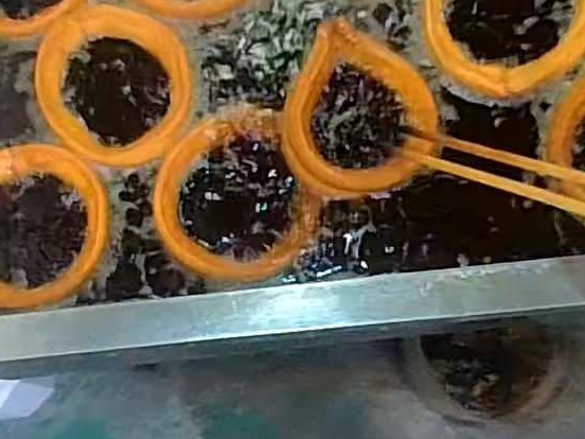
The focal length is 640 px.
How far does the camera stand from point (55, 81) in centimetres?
69.1

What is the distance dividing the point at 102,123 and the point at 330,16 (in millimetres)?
255

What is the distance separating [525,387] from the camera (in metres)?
1.226

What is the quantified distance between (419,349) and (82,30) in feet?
2.961

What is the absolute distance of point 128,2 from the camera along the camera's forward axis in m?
0.720

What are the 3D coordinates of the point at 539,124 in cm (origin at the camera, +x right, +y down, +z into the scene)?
(23.0, -8.2, 65.7)

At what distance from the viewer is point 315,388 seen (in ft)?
4.451

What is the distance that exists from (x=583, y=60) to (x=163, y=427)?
3.475 ft

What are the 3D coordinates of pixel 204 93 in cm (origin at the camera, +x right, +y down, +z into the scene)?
(-9.3, -12.2, 68.6)

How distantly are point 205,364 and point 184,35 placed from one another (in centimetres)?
84.3

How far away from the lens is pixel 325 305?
21.80 inches

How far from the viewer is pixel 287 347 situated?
138.0 centimetres

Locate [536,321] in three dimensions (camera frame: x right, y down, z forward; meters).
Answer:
(0.446, 0.196, 1.212)

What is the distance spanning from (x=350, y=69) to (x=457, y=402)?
2.650 feet

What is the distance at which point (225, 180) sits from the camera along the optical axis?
656 mm

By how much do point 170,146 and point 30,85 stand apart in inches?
6.74

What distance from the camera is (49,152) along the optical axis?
0.666 meters

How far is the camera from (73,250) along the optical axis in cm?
63.9
